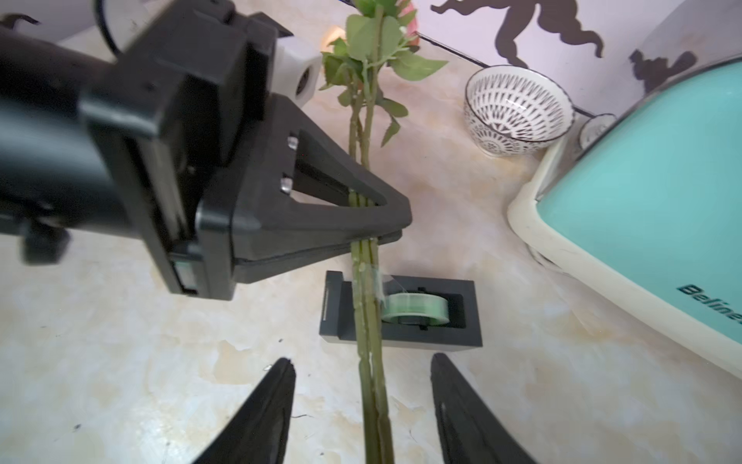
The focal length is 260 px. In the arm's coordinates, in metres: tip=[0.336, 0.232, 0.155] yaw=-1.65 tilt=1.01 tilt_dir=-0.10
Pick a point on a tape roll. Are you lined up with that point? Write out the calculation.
Tape roll: pixel (408, 308)
Where the gripper would land if it went straight down: (363, 371)
Gap right in the image ≈ 0.033 m
Gap up in the image ≈ 0.040 m
Image right, in the arm's axes = (cos(yaw), sin(yaw)) = (cos(-1.65), sin(-1.65)) = (-0.079, -0.997)
Image up, in the arm's axes = (-sin(yaw), cos(yaw)) = (0.997, -0.079)
Move = gap right * image right + gap up * image up = 0.033 * (-0.079, -0.997) + 0.040 * (0.997, -0.079) = (0.037, -0.036) m
Target = tip + move = (0.336, 0.232) + (0.037, -0.036) = (0.373, 0.196) m
Distance to move = sqrt(0.037^2 + (-0.036)^2) = 0.052 m
Lined up (within 0.02 m)? 0.052 >= 0.02, so no
